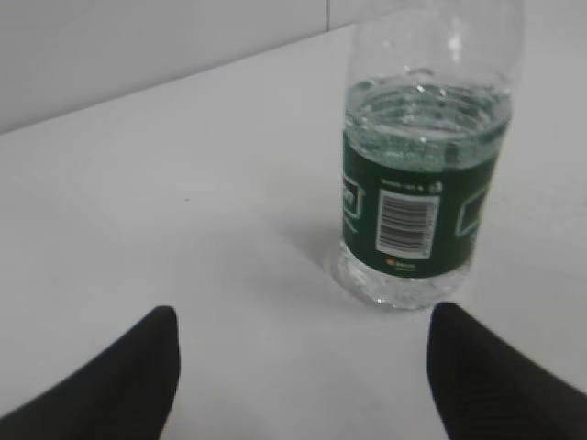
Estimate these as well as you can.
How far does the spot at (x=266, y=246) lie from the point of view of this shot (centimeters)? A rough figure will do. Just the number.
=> 24
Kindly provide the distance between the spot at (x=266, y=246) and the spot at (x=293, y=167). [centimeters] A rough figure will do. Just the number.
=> 8
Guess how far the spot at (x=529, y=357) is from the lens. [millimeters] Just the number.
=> 180
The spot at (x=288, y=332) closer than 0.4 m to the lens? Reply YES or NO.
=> YES
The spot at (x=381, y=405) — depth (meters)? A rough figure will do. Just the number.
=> 0.17
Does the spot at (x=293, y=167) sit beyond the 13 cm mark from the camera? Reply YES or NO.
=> YES
